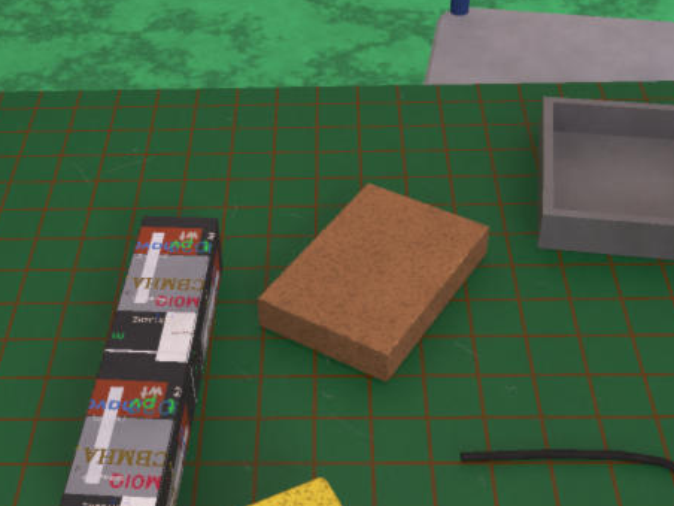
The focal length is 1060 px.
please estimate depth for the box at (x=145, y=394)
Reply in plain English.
The range from the camera to the box at (x=145, y=394) is 20.3 inches.
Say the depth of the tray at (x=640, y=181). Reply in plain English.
By my estimate, the tray at (x=640, y=181) is 27.6 inches from the camera.
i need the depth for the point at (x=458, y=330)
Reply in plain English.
Seen from the camera, the point at (x=458, y=330) lies at a depth of 23.7 inches.
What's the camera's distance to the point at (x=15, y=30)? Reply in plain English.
Measured from the camera, the point at (x=15, y=30) is 98.8 inches away.
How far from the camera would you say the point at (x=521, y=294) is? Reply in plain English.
The point at (x=521, y=294) has a depth from the camera of 24.6 inches.
